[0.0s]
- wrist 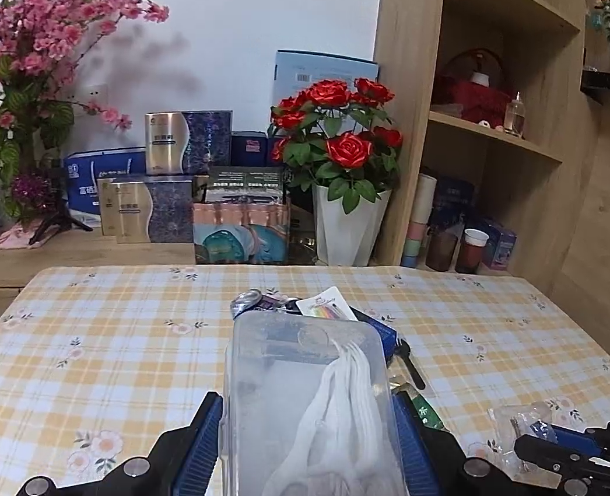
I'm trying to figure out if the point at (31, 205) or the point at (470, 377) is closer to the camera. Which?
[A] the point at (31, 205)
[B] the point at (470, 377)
B
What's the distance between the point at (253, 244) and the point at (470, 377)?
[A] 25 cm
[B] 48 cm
B
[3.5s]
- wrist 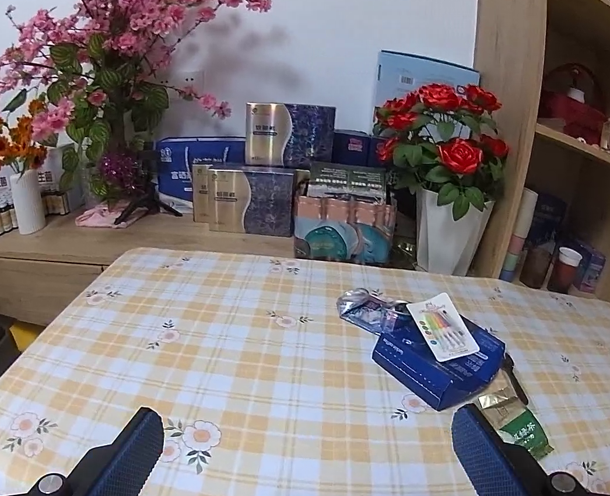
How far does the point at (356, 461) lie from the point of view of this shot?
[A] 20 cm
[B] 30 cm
B
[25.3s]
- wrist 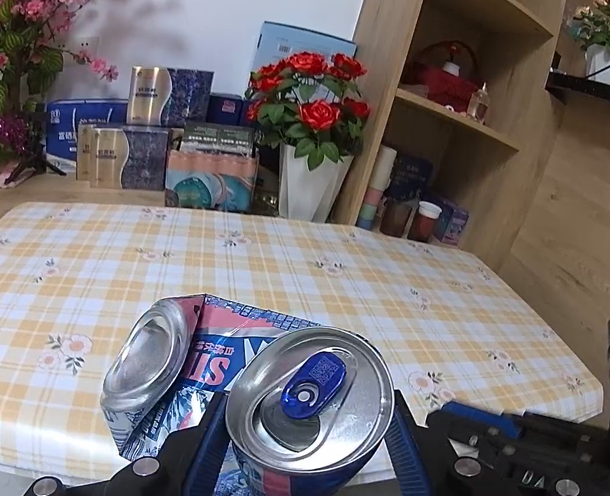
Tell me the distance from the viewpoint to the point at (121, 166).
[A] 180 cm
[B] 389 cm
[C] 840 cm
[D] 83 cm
D
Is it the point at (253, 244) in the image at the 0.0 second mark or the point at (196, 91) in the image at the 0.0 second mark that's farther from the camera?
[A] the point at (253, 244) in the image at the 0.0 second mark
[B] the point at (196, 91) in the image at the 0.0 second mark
B
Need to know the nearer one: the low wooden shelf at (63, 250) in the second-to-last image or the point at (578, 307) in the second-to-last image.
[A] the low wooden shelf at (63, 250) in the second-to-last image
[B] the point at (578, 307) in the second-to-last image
B
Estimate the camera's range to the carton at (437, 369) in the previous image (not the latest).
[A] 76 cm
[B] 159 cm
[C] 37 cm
C
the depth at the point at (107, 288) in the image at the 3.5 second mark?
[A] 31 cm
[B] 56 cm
B
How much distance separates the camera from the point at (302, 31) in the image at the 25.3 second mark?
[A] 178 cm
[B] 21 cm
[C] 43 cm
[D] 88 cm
D
